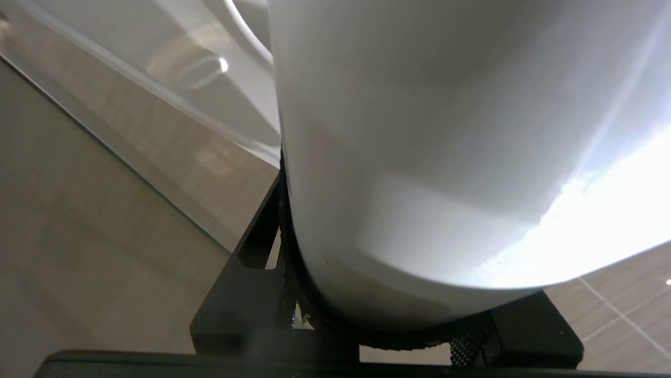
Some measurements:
Operator: Depth of the surface at x=632, y=345 from the viewer?
Robot: About 32 centimeters.
Operator: dist the surface at x=576, y=303 to the surface at x=587, y=337?
Robot: Around 4 centimeters, point to point.
Operator: What's the range from the camera to the surface at x=626, y=290?
Robot: Close to 32 centimeters.
Operator: Please tell me the depth of the surface at x=587, y=337 as seen from the camera.
Robot: Approximately 33 centimeters.
Operator: I want to know how far the surface at x=634, y=358 is from the camera.
Robot: 32 centimeters from the camera.
Operator: Need depth of the surface at x=615, y=339 from the camera.
Robot: Looks like 32 centimeters.
Operator: How far would I have to move to get from the surface at x=634, y=358 to the surface at x=626, y=290 in a straight line?
Robot: That's roughly 7 centimeters.
